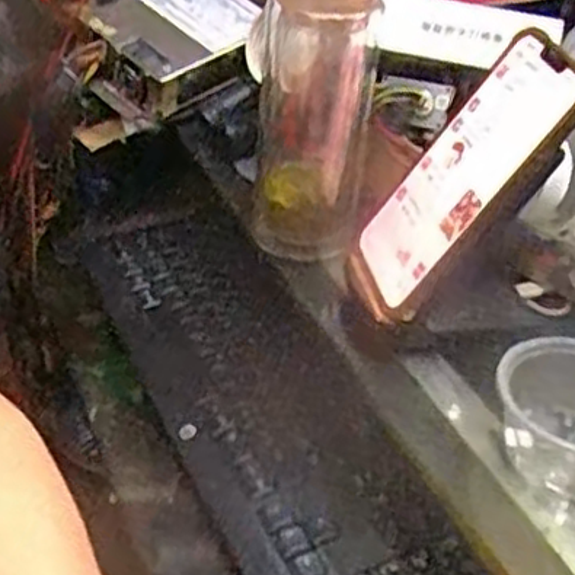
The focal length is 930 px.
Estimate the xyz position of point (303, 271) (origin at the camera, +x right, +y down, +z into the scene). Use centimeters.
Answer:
(1.0, -1.0, 57.3)

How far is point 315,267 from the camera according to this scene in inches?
22.42

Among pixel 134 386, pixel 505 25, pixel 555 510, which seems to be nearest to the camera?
pixel 555 510

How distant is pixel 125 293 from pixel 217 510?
0.685ft

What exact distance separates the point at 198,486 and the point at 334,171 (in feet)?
0.696

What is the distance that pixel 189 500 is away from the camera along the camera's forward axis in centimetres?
58.2

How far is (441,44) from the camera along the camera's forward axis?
589 millimetres

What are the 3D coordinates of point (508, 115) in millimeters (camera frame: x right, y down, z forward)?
(114, -88, 475)

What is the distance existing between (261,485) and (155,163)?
255mm

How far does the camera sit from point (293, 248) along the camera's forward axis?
57.8 centimetres

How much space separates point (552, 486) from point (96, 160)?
42.5 centimetres

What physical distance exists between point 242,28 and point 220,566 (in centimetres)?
38.4

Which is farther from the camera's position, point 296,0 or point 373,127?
point 373,127

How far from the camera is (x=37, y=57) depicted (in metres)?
0.705

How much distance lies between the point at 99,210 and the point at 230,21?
0.177 meters

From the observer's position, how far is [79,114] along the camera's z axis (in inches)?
27.61

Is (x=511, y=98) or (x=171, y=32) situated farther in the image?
(x=171, y=32)

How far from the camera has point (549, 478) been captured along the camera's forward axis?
44.0cm

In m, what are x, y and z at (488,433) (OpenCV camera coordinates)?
(0.098, 0.071, 0.464)

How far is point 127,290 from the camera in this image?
0.715 metres

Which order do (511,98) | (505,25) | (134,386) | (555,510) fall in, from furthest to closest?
1. (134,386)
2. (505,25)
3. (511,98)
4. (555,510)

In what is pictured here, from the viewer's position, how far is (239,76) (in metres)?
0.658
